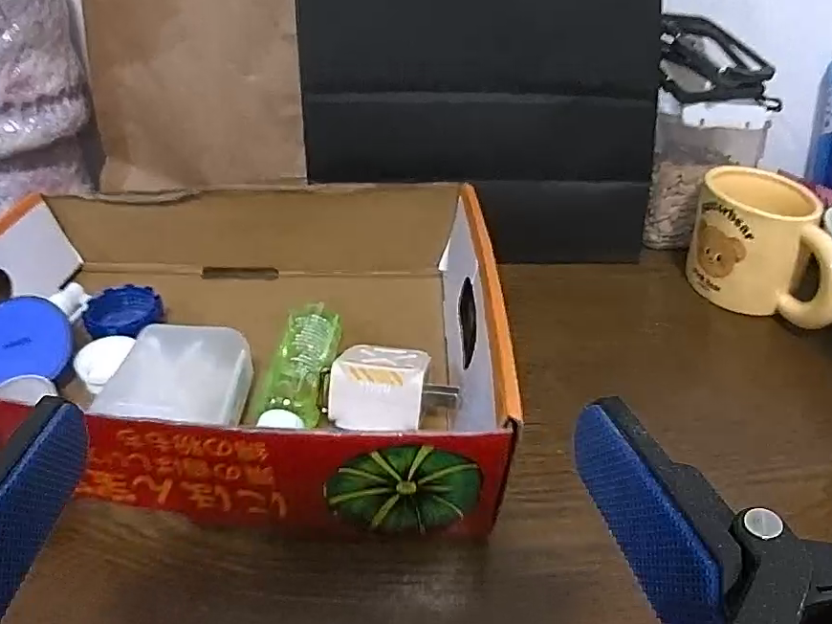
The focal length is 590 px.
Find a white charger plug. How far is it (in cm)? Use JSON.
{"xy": [378, 387], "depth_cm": 25.4}
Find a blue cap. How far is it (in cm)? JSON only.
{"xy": [125, 313], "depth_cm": 35.4}
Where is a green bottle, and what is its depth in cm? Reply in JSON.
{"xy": [304, 364], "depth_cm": 28.6}
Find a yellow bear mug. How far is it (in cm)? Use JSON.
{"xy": [758, 244], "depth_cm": 30.7}
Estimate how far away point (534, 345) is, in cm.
33.2
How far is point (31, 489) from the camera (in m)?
0.08
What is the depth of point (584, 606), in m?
0.18
